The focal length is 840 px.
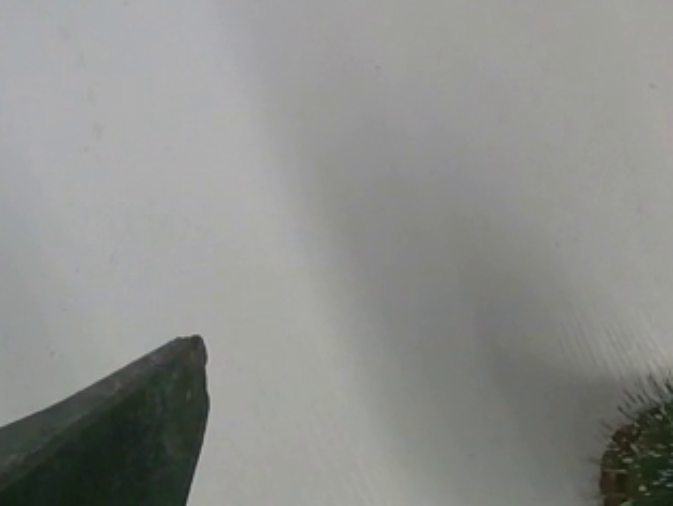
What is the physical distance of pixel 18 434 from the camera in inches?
4.15

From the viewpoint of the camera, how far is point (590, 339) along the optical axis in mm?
429

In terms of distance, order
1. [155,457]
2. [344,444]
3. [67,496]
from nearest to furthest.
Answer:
[67,496], [155,457], [344,444]

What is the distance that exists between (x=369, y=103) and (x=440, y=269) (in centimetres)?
9.8

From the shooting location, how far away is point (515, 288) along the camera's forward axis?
0.434 meters

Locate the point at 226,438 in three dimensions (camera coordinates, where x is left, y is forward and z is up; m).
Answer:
(0.051, 0.409, -0.088)

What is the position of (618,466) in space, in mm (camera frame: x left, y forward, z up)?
(-142, 406, -108)

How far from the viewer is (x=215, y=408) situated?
0.412 meters

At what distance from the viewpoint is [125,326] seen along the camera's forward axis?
420mm

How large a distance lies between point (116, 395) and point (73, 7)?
38.7 cm

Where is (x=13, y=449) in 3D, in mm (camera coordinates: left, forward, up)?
(36, 100, -22)

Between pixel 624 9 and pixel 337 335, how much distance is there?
0.846 ft

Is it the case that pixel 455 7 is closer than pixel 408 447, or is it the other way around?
pixel 408 447

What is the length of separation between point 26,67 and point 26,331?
0.135 m

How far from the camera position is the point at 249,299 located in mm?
426

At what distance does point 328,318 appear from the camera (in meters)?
0.425

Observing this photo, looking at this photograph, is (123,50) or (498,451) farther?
(123,50)

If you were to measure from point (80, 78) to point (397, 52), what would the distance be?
165 millimetres

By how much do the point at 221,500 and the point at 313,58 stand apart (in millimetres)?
232

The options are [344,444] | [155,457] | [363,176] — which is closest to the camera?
[155,457]

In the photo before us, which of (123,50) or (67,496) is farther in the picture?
(123,50)

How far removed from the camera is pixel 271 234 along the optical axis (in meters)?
0.435

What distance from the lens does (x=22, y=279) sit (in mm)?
423
